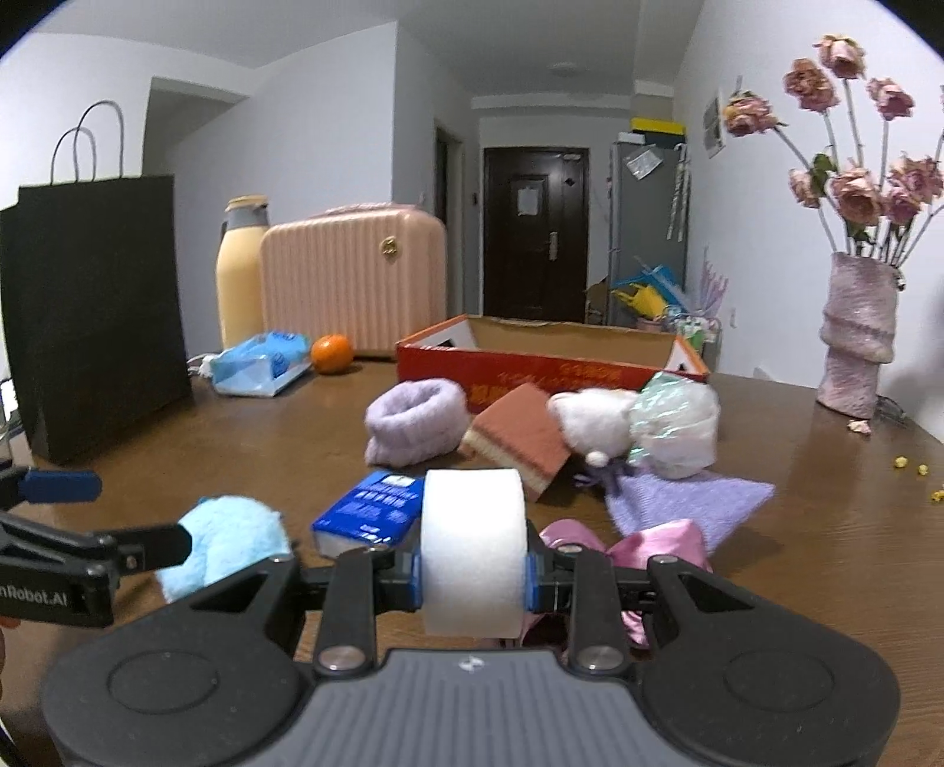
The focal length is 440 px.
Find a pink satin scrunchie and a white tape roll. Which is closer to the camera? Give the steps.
Pink satin scrunchie: at (679, 539), depth ~ 17.6 cm
White tape roll: at (473, 534), depth ~ 11.2 cm
Comparison: 11.2 < 17.6
Answer: white tape roll
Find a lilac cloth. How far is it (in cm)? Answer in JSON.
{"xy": [641, 499], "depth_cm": 25.9}
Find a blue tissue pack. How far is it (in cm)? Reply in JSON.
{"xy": [378, 510], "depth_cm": 25.4}
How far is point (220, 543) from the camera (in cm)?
20.4
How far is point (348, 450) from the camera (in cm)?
39.2
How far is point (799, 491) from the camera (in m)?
0.309
